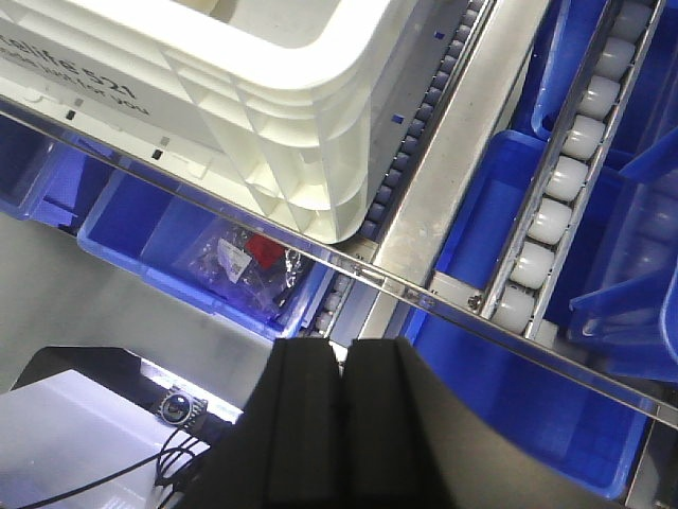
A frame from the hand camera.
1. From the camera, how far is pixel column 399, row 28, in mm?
232 mm.
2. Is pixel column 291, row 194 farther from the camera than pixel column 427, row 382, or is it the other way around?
Pixel column 291, row 194.
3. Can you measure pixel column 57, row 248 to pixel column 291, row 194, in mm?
1138 mm.
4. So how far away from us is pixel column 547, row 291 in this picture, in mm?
364 mm.
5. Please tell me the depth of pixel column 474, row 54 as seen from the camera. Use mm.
382 mm.
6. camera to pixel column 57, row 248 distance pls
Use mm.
1241 mm.
